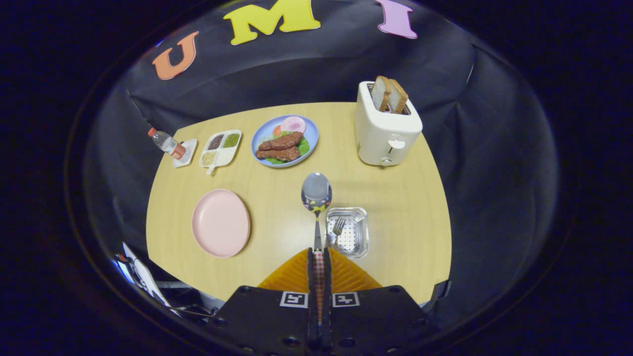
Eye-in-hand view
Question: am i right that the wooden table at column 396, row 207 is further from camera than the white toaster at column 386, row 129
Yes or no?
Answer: Yes.

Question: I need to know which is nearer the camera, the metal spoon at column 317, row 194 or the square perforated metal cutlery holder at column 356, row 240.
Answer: metal spoon

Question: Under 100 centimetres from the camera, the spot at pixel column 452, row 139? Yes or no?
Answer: Yes.

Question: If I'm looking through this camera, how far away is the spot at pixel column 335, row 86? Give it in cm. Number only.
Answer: 55.0

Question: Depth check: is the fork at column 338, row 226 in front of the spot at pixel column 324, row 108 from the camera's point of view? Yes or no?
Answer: Yes.

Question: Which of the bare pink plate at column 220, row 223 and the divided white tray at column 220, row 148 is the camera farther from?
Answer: divided white tray

